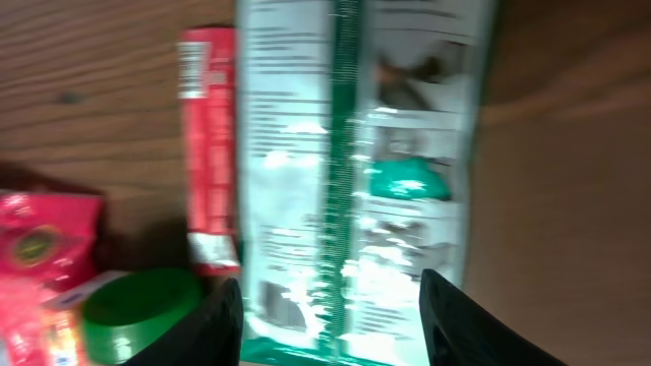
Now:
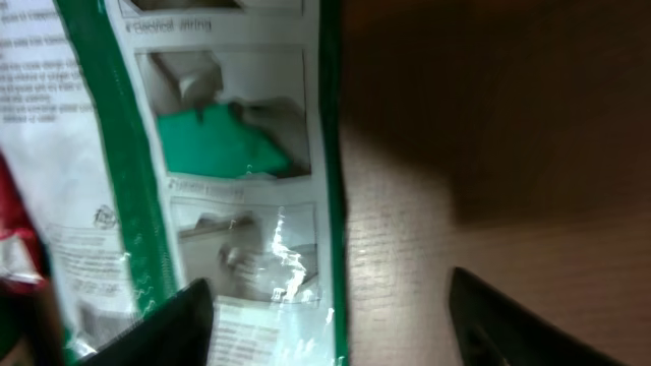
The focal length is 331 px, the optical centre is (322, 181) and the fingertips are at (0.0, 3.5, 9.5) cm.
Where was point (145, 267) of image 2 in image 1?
[331, 257]
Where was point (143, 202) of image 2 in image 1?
[346, 213]
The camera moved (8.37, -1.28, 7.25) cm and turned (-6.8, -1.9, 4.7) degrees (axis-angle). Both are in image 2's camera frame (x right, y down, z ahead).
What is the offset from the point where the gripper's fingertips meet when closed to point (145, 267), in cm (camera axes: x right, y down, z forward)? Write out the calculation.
Same point in image 1: (331, 257)
Lens distortion: small
Without the rotation = (331, 257) rotated by (6.8, 1.9, -4.7) degrees = (346, 215)
Shift in x = 346 - 145 = 201 px
Pixels from centre = 346 - 322 = 24 px
Depth = (focal length * move right - pixels from centre * move ahead) / shift = (331 * 8.37 - 24 * 7.25) / 201 = (2770.47 - 174) / 201 = 2596.47 / 201 = 12.9 cm
Right of the camera = (x - centre x) * depth / focal length = (145 - 322) * 12.9 / 331 = -6.9 cm
Down from the camera = (y - centre y) * depth / focal length = (267 - 181) * 12.9 / 331 = 3.4 cm
Offset = (right, down, depth) - fingertips = (-6.9, 3.4, 12.9) - (0.0, 3.5, 9.5) = (-6.9, -0.1, 3.4) cm
Would the fingertips close on that exact spot? no
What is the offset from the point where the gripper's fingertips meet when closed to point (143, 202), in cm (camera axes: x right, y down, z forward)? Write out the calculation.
Same point in image 1: (346, 213)
Lens distortion: small
Without the rotation = (346, 213) rotated by (6.8, 1.9, -4.7) degrees = (358, 171)
Shift in x = 358 - 143 = 215 px
Pixels from centre = 358 - 322 = 36 px
Depth = (focal length * move right - pixels from centre * move ahead) / shift = (331 * 8.37 - 36 * 7.25) / 215 = (2770.47 - 261) / 215 = 2509.47 / 215 = 11.7 cm
Right of the camera = (x - centre x) * depth / focal length = (143 - 322) * 11.7 / 331 = -6.3 cm
Down from the camera = (y - centre y) * depth / focal length = (202 - 181) * 11.7 / 331 = 0.7 cm
Offset = (right, down, depth) - fingertips = (-6.3, 0.7, 11.7) - (0.0, 3.5, 9.5) = (-6.3, -2.8, 2.2) cm
Would the fingertips close on that exact spot? no
